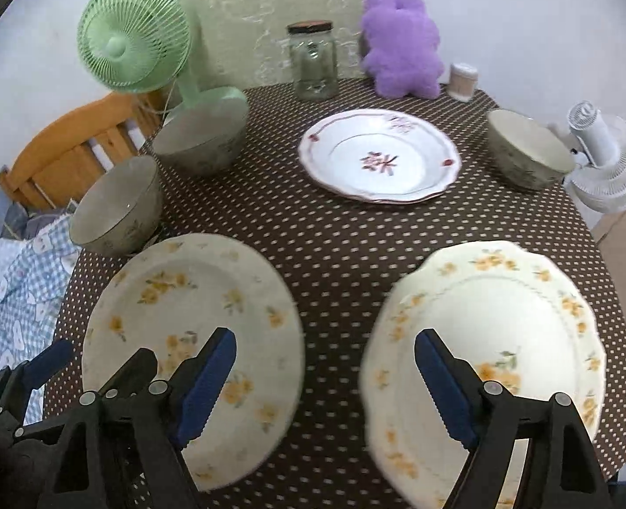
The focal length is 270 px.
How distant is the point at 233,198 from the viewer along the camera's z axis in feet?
0.952

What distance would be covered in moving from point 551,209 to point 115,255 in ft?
1.658

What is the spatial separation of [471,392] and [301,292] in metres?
0.163

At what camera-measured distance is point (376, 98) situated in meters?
0.400

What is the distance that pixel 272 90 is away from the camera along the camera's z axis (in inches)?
18.08

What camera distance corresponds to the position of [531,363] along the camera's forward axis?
14.4cm

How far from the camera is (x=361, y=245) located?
23.6 cm

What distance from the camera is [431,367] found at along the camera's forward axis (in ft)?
0.295

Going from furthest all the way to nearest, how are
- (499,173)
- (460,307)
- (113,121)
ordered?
(113,121)
(499,173)
(460,307)

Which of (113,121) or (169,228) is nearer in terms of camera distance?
(169,228)

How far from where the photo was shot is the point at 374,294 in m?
0.209

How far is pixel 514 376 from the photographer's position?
14.5cm

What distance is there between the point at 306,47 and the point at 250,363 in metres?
0.410

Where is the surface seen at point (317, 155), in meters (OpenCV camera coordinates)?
(0.004, -0.107, 0.281)

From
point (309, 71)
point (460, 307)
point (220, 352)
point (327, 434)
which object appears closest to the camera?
point (220, 352)

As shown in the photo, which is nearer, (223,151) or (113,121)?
(223,151)

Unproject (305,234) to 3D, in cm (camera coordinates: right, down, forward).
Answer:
(-0.7, -1.8, 24.9)

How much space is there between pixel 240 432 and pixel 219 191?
0.255 m

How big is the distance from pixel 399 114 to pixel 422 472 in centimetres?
36.8

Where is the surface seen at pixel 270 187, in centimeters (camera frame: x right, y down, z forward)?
(-4.7, -7.3, 29.1)

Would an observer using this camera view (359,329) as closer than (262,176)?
Yes

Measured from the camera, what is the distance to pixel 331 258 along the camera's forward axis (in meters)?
0.232

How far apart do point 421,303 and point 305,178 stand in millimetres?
187
